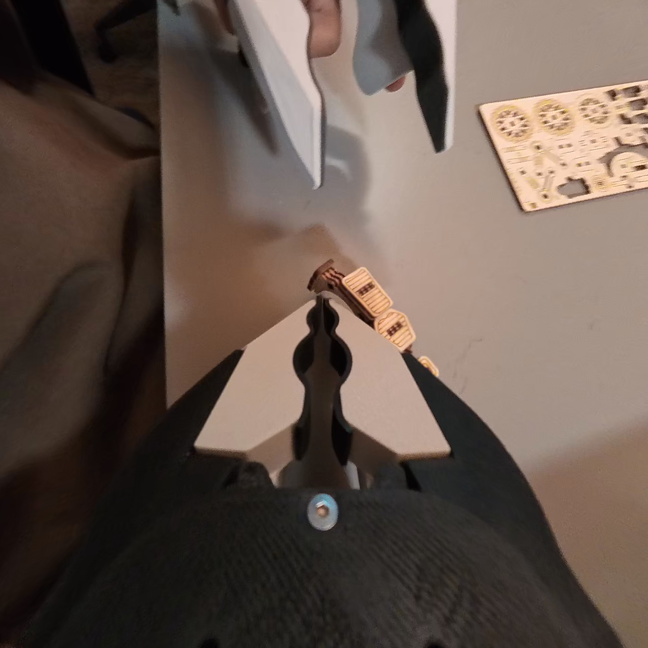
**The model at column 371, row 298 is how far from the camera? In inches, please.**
5.0 inches.

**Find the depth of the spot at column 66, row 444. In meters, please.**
0.125 meters.

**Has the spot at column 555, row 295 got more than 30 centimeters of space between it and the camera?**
No.

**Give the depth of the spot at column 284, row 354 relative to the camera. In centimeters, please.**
9.3 centimeters.

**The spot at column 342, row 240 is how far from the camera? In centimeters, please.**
17.2 centimeters.

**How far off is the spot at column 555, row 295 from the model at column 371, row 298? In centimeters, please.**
13.7 centimeters.

